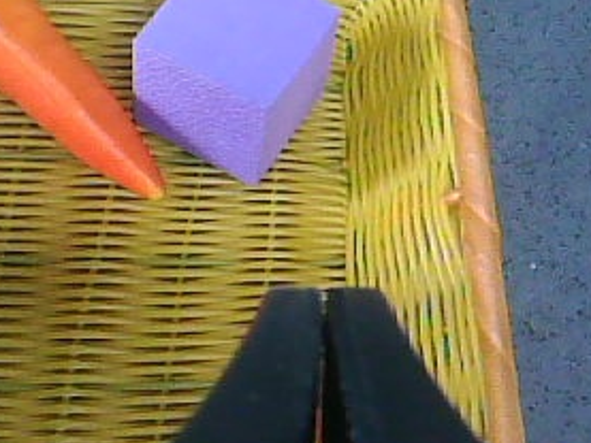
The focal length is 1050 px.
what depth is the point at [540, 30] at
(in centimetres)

Roughly 51.5 centimetres from the viewpoint.

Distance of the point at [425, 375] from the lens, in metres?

About 0.093 metres.

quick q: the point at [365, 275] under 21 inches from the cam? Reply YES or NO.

YES.

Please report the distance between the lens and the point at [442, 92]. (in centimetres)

Maybe 41.2 centimetres.

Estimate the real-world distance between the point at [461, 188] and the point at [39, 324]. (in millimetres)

Looks like 164 millimetres.

